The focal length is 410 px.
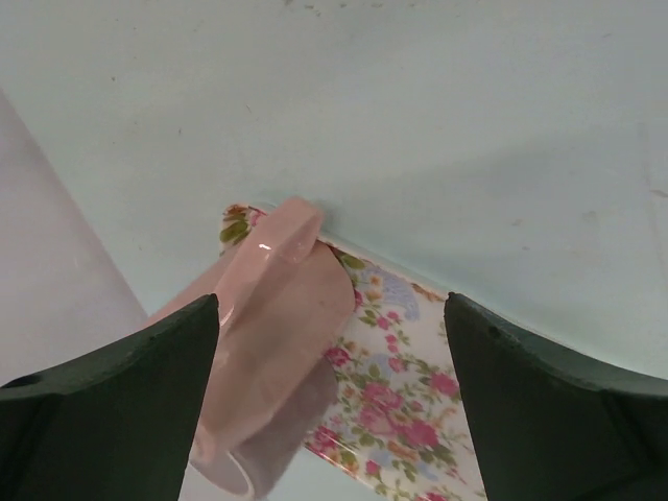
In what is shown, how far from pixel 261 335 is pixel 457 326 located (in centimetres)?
8.9

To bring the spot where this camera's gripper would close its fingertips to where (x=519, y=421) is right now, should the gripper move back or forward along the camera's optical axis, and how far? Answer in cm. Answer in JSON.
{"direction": "back", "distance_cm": 6.0}

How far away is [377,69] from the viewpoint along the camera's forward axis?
0.561 ft

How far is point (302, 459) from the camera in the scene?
1.272ft

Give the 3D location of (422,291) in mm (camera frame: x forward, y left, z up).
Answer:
(218, -45, -20)

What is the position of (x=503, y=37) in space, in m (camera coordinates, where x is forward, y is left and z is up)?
(0.144, -0.059, 0.077)

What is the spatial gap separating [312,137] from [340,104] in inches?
0.93

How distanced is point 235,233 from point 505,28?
17.8cm

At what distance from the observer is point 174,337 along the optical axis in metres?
0.11

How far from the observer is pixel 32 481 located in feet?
0.20

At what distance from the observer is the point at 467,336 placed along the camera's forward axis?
0.12m

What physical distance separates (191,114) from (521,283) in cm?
19.9

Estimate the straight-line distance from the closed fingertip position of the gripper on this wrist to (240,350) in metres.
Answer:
0.05

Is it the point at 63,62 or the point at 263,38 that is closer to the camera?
the point at 263,38

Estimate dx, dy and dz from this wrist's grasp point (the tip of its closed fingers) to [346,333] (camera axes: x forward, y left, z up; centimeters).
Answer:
(11.4, -0.7, -3.4)

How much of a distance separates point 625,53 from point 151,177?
268mm

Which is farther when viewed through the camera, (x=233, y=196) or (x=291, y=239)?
(x=233, y=196)

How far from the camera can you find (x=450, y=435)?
0.27m

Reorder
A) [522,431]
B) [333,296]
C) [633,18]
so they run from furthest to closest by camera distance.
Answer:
[333,296] → [633,18] → [522,431]

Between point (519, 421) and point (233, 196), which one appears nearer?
point (519, 421)

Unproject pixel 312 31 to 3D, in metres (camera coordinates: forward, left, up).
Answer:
(0.176, 0.011, 0.096)

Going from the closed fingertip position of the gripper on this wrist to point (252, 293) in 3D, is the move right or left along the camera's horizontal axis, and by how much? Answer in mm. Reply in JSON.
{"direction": "left", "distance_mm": 36}

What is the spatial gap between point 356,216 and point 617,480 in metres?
0.17

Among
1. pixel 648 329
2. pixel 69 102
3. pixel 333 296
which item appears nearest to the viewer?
pixel 648 329

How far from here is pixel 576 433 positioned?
68 mm

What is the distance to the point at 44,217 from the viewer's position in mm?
336

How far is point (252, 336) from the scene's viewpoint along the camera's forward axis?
0.18 meters
